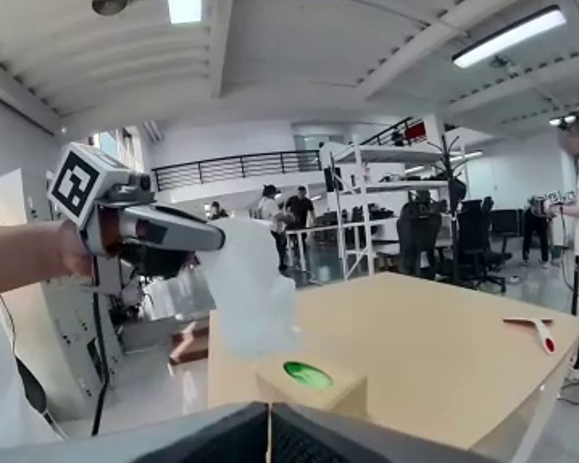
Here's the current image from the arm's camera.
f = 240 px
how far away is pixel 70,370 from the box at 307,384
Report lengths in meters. The distance is about 1.81 meters.
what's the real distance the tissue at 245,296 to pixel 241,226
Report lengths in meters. Estimated: 0.07 meters.
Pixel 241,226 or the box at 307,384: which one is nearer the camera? Pixel 241,226 is closer to the camera.
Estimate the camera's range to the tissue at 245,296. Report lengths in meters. Approximately 0.24 meters.
